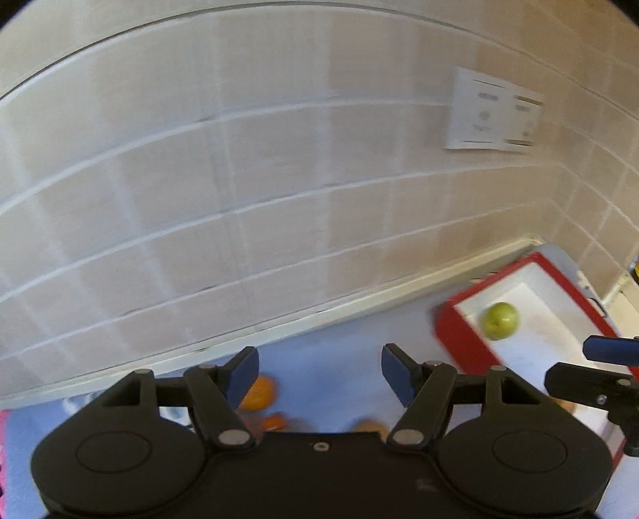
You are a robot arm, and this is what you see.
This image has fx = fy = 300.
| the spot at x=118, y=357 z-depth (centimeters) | 27.2 |
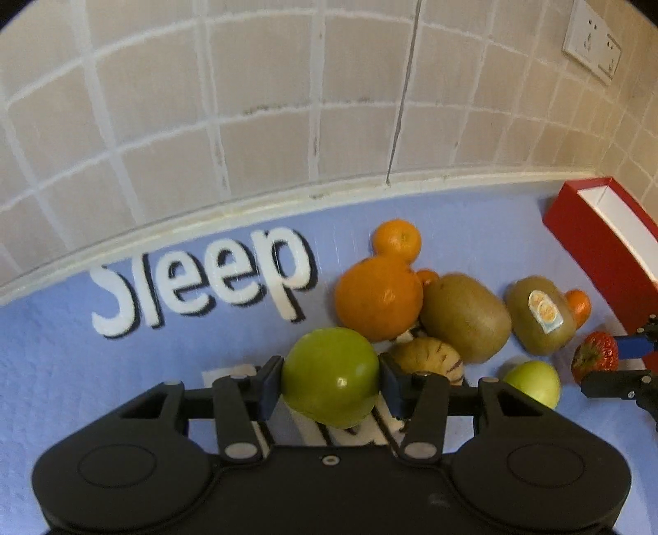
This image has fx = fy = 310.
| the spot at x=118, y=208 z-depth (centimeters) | 19.2 |
